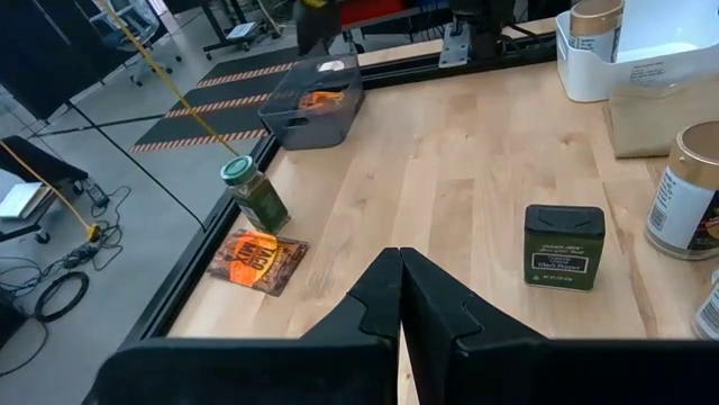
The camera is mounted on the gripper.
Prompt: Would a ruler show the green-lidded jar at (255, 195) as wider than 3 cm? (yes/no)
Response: yes

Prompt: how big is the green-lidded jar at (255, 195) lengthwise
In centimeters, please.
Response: around 11.2 cm

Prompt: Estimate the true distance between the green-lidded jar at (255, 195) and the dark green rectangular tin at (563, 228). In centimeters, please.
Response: around 34.7 cm

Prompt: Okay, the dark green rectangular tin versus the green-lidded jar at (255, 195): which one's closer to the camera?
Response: the dark green rectangular tin

